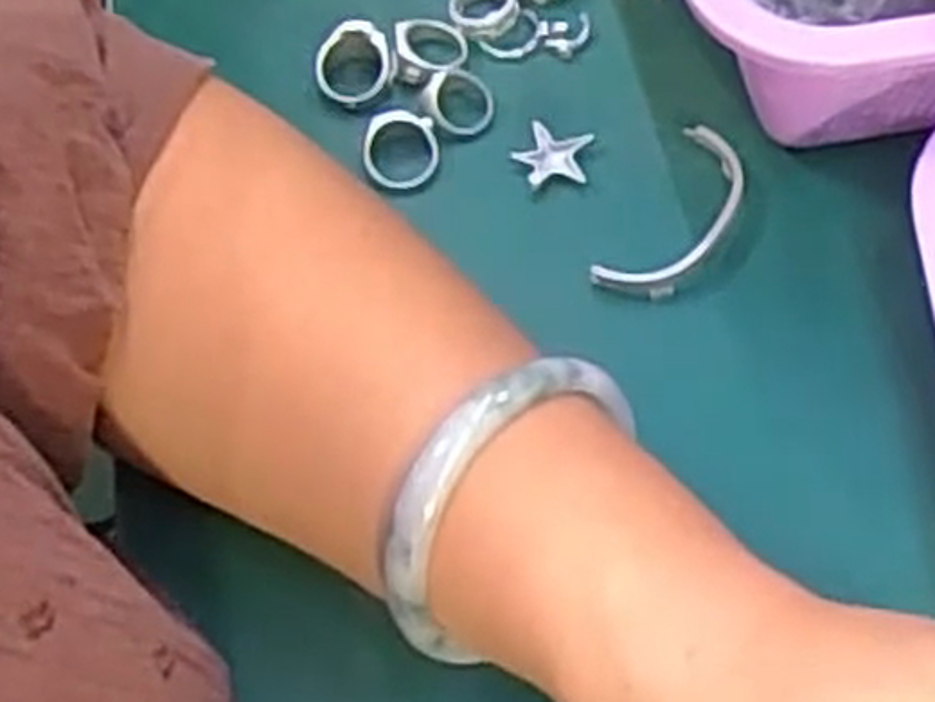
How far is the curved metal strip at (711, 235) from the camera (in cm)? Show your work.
Edge pixels: (723, 135), (615, 294)
True size ~ 5.7 cm
Size in the image = sqrt((723 - 615)**2 + (294 - 135)**2) = 192 px
Focal length ~ 1330 px
Distance = focal length * true size / size in the image = 1330 * 5.7 / 192 = 39.5 cm
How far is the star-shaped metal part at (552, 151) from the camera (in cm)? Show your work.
Edge pixels: (512, 151), (587, 151)
True size ~ 2.4 cm
Size in the image = 587 - 512 = 75 px
Distance = focal length * true size / size in the image = 1330 * 2.4 / 75 = 42.6 cm
